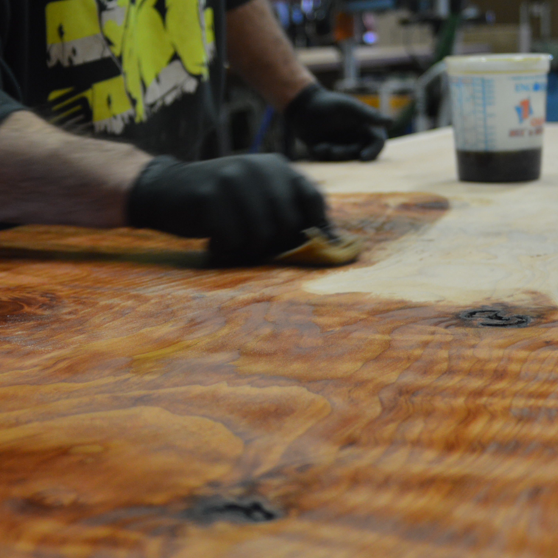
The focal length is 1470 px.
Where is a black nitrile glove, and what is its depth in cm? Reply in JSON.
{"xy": [228, 205], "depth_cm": 125.2}
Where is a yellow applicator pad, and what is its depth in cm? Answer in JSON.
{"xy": [324, 249], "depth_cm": 127.1}
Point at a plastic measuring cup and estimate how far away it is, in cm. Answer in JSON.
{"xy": [498, 115], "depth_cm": 165.4}
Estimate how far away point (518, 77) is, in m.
1.615
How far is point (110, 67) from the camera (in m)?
1.695
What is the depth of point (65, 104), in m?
1.669
